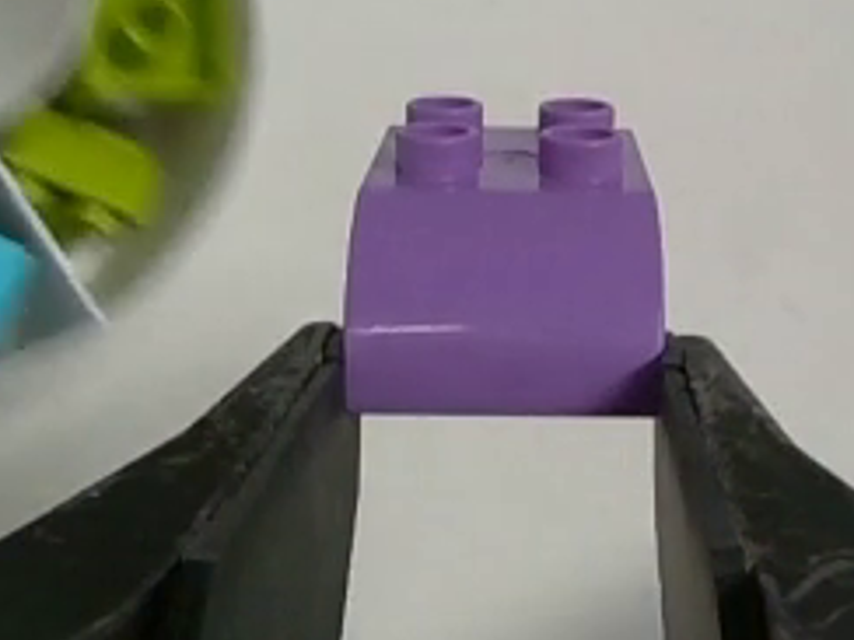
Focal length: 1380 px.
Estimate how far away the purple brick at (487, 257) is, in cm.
15.2
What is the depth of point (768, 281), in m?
0.49
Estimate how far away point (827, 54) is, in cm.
52.5
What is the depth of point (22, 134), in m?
0.28
